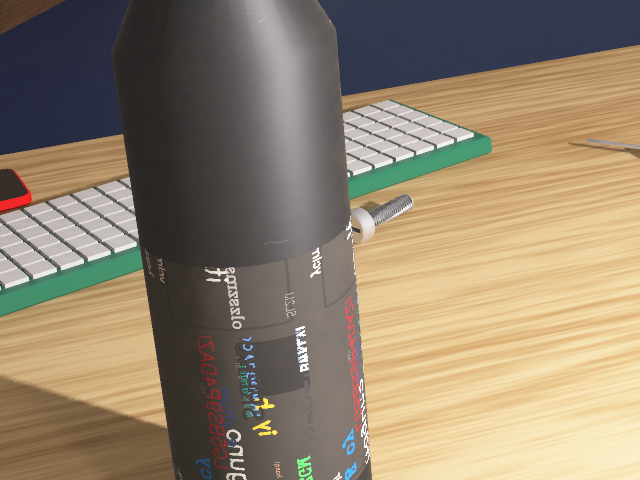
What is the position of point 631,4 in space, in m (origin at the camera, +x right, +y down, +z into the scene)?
(0.952, -0.720, 4.150)

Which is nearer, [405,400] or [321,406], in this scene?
[321,406]

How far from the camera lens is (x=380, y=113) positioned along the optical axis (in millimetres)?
1087

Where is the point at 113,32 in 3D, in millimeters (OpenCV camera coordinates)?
(-663, -666, 4357)

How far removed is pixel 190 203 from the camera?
0.51 meters

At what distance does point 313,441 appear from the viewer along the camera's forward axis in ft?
1.84

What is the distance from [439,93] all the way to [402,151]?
7.20 inches

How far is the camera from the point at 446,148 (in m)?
1.01

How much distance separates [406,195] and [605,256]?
148 mm

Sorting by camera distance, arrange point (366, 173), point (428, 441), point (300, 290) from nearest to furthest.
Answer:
point (300, 290), point (428, 441), point (366, 173)

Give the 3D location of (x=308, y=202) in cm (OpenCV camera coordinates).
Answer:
(-0.4, -1.4, 52.2)

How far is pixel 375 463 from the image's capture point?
2.190 feet

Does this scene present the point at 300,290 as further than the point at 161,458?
No

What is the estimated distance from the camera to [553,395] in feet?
2.33

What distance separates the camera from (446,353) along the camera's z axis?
76.1 cm

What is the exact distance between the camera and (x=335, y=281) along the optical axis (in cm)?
54.5

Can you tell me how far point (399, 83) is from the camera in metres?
3.64

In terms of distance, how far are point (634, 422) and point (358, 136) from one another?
0.42 meters

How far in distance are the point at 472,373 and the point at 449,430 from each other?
5.8cm

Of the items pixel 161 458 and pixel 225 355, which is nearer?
pixel 225 355

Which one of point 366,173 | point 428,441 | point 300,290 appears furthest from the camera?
point 366,173

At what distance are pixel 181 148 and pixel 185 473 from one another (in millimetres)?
155

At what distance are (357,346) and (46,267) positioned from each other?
0.35m
